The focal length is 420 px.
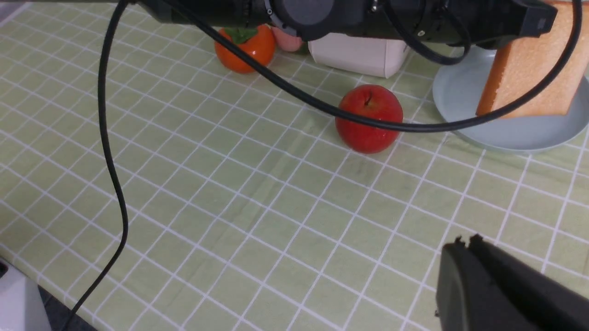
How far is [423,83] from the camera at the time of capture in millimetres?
586

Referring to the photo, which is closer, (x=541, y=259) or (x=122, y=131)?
(x=541, y=259)

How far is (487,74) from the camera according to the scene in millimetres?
574

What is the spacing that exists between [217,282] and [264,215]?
0.093 metres

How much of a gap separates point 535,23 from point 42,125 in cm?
67.3

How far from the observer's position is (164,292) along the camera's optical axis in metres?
0.462

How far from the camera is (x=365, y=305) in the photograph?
1.380 ft

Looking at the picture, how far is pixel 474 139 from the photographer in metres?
0.500

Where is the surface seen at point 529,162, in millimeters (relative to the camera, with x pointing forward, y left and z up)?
(488, -264, 13)

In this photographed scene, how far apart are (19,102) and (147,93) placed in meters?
0.228

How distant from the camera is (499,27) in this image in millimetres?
311

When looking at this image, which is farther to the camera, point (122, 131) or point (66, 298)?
point (122, 131)

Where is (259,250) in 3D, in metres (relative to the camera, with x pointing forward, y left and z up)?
(0.473, 0.050, -0.088)

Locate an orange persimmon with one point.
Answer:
(244, 46)

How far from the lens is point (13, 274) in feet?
1.646

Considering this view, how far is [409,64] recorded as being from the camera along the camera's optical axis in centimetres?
61.2

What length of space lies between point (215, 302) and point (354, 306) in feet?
0.484

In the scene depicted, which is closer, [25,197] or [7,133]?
[25,197]
